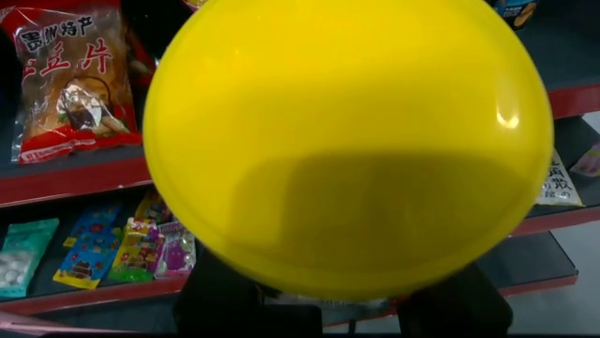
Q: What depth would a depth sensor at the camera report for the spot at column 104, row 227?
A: The camera sees the spot at column 104, row 227 at a depth of 81.7cm.
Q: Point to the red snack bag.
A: column 67, row 76
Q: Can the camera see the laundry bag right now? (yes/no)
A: No.
